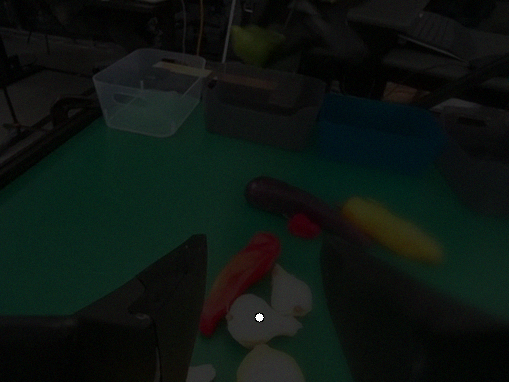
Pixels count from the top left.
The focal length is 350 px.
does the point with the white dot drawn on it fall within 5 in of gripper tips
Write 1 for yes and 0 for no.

0

